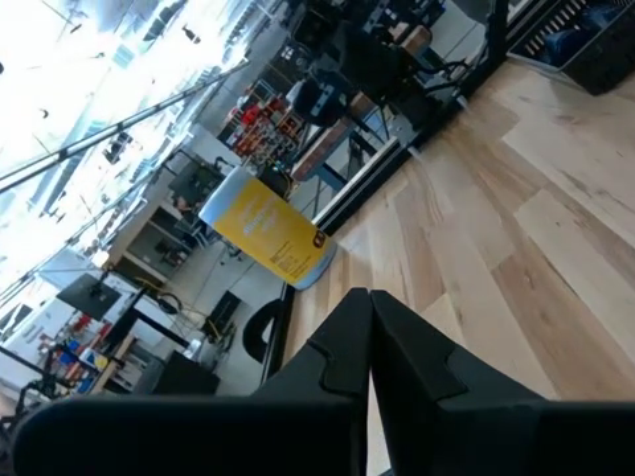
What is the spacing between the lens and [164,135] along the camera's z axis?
5269 mm

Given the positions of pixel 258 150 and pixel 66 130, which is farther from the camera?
pixel 258 150

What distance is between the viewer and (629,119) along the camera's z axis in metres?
0.338

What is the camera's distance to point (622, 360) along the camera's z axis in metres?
0.223

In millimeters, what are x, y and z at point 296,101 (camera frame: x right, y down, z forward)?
(-26, -179, 564)

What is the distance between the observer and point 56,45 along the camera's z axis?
414.5cm

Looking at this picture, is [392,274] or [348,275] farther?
[348,275]

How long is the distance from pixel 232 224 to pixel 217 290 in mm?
4743

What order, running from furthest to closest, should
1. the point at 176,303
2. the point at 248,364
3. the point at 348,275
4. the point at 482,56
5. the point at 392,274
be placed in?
the point at 176,303, the point at 248,364, the point at 482,56, the point at 348,275, the point at 392,274

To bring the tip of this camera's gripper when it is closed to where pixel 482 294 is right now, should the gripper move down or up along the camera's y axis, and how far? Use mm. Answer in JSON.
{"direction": "down", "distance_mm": 27}

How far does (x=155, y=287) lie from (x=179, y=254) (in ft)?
1.681

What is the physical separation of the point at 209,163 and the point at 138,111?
3.262 ft

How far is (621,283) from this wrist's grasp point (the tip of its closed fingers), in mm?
223

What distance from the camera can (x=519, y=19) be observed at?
646 millimetres

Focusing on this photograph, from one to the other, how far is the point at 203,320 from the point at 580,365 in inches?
192.28

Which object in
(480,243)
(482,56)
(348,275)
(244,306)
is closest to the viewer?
(480,243)

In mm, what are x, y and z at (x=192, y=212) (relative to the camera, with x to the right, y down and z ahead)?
(-1563, -322, 5432)

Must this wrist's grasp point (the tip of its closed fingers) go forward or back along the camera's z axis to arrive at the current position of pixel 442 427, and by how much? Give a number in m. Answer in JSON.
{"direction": "back", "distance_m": 0.053}

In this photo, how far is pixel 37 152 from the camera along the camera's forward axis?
451.3 cm

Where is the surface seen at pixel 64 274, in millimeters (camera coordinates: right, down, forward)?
(-2722, 393, 4667)

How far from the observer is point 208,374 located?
12.357 ft

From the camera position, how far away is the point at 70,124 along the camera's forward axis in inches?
189.59

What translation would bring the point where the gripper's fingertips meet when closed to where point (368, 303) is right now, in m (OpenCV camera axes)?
(-0.002, -0.006, -0.014)

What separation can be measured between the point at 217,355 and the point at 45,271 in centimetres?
205.6

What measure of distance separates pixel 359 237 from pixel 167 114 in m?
5.123

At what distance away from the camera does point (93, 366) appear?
3698 mm

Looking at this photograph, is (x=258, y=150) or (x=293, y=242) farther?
(x=258, y=150)
